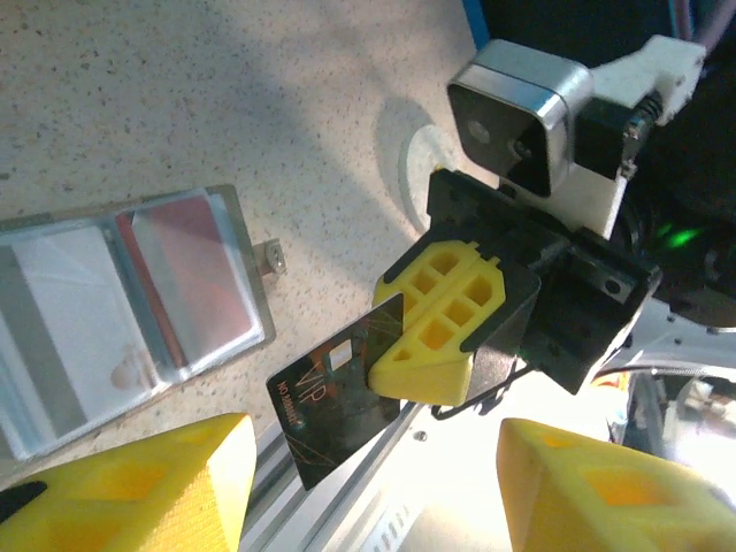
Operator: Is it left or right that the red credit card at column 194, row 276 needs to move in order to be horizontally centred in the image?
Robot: right
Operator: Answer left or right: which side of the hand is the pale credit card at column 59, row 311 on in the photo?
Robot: left
